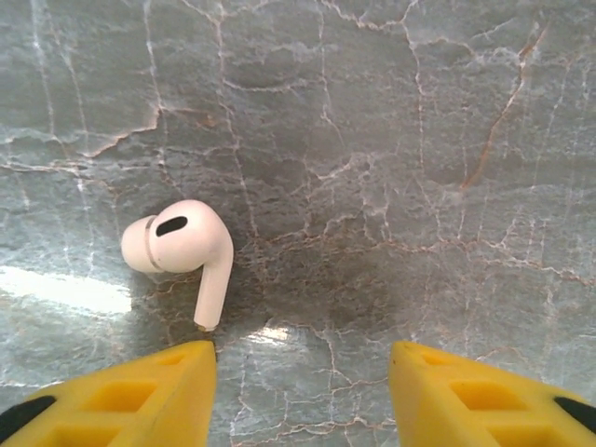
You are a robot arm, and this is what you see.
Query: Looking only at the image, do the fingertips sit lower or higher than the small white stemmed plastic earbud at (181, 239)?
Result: lower
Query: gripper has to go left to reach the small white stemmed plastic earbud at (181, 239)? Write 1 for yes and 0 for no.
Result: 1
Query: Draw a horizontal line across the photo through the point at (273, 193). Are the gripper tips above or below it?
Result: below
